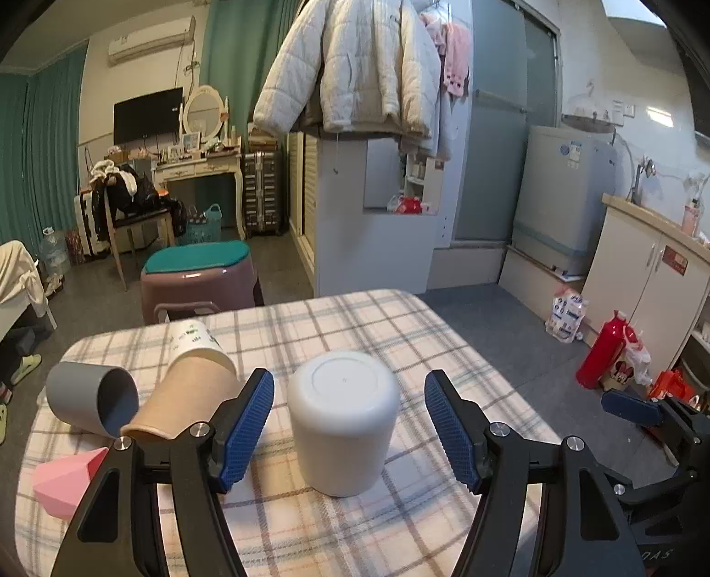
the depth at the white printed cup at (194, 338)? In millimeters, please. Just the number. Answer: 230
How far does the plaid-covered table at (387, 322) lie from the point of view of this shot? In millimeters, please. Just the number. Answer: 381
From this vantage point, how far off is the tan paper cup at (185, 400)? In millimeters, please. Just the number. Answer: 153
